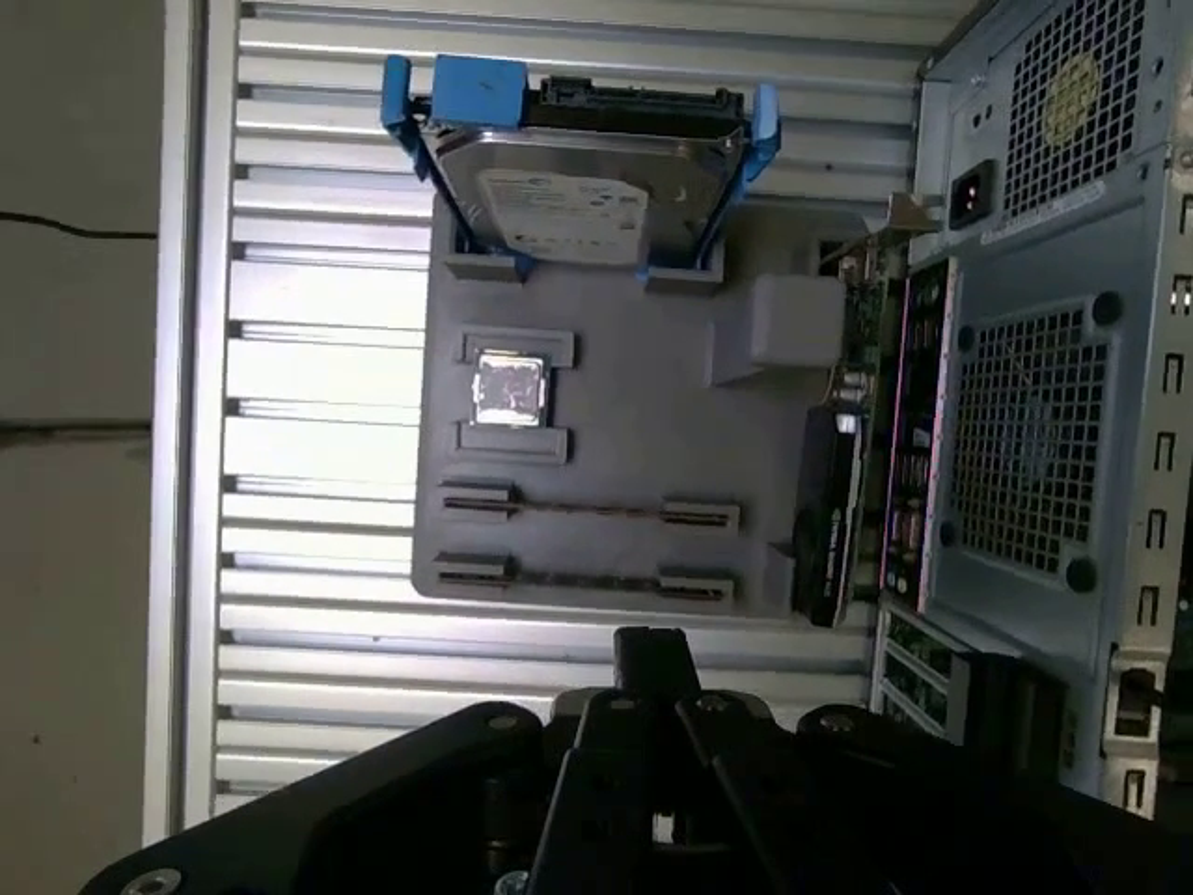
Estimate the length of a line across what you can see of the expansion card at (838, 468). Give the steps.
True span: about 15.6 cm
Opposite edges: (825, 623), (858, 242)
Span in pixels = sqrt((858 - 825)^2 + (623 - 242)^2) = 382 px
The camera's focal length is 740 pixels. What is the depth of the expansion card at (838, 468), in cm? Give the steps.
Depth = focal length * true span / span in pixels = 740 * 15.6 / 382 = 30.2 cm
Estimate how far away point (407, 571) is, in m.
0.38
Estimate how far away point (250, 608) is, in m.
0.38
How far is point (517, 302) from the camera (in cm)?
36.3
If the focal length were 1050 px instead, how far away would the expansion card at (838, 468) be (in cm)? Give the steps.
Depth = focal length * true span / span in pixels = 1050 * 15.6 / 382 = 42.9 cm
